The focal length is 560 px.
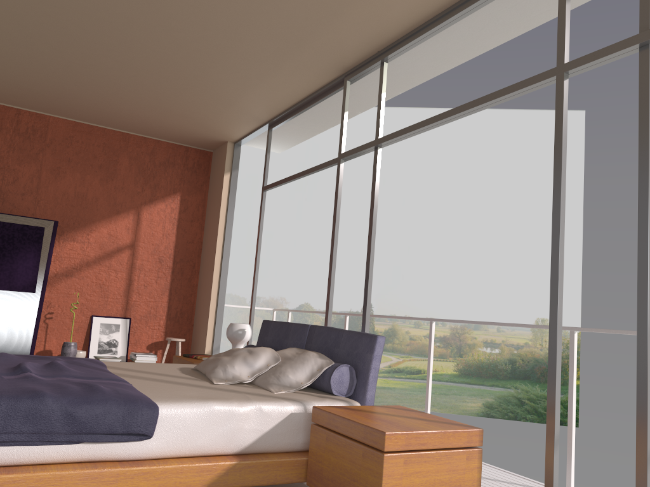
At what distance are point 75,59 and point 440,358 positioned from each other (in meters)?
19.9

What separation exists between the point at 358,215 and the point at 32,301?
18691 mm

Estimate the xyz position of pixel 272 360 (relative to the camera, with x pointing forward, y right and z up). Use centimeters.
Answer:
(356, -33, -74)

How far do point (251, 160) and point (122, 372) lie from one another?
22271 millimetres

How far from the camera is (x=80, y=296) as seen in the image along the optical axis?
6749 mm

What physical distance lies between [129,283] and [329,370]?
447 cm

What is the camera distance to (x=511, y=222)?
23.0m

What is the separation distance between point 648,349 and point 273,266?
73.2ft

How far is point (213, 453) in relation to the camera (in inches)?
106

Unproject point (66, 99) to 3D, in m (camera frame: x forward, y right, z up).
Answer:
(6.17, -2.83, 1.58)

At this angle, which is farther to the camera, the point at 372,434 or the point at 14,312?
the point at 14,312

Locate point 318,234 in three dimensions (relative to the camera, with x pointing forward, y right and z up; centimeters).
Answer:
(2426, -26, 40)

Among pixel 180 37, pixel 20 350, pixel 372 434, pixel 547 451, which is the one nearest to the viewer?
pixel 372 434

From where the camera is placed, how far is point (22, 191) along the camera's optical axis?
652cm

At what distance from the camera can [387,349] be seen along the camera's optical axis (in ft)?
75.8

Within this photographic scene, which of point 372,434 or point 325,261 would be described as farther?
point 325,261

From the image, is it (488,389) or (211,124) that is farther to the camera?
(488,389)

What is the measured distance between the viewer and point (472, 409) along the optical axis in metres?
22.2

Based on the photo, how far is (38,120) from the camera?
6.66 metres

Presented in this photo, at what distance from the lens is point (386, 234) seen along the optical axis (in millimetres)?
23794

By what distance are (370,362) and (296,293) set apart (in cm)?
2085

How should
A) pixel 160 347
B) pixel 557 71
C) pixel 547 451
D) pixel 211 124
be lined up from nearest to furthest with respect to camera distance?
pixel 547 451 → pixel 557 71 → pixel 211 124 → pixel 160 347

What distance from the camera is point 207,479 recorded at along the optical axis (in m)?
2.60
